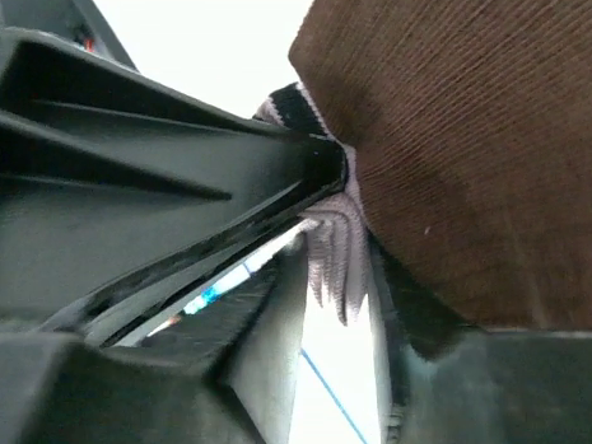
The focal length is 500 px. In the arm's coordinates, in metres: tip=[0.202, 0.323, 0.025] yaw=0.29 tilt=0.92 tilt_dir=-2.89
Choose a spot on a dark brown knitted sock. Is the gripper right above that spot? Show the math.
Dark brown knitted sock: at (523, 47)
Going straight down, the gripper lands at: (336, 244)
Error right in the picture ≈ 0.036 m
Error up in the picture ≈ 0.081 m
Picture right, in the arm's axes = (cos(yaw), sin(yaw)) = (cos(0.29), sin(0.29)) = (0.958, 0.286)
Picture up, in the arm's axes = (-sin(yaw), cos(yaw)) = (-0.286, 0.958)
Move = error right · picture right + error up · picture up = 0.036 · (0.958, 0.286) + 0.081 · (-0.286, 0.958) = (0.011, 0.088) m
Goal = tip + move = (0.202, 0.323) + (0.011, 0.088) = (0.213, 0.411) m
Length of the move = √(0.011² + 0.088²) = 0.089 m
Lined up (within 0.02 m)? 0.089 ≥ 0.02, so no
